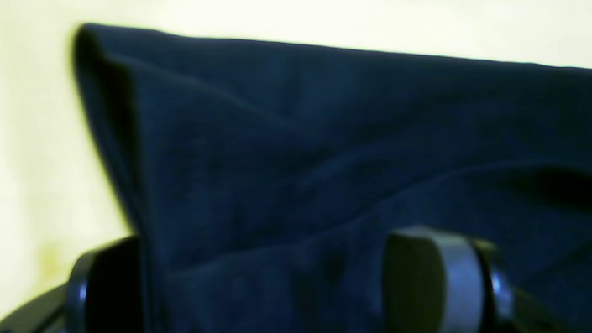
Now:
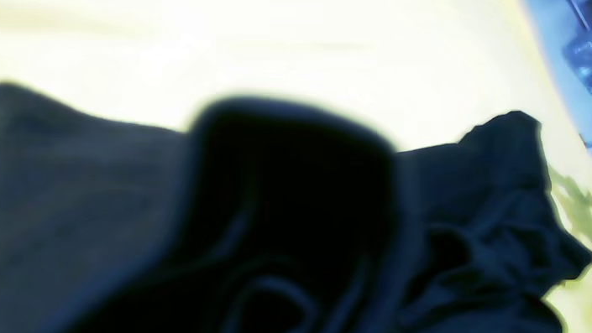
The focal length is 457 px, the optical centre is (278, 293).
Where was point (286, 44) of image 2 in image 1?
out of view
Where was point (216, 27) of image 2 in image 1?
out of view
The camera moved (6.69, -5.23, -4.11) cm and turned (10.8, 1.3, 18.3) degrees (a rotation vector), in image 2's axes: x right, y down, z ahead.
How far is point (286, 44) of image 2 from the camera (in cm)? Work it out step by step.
In image 1: out of view, so can't triangulate
Depth by eye ≈ 33.0 cm
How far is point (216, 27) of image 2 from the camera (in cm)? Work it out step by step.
In image 1: out of view, so can't triangulate
Depth by eye ≈ 29.5 cm
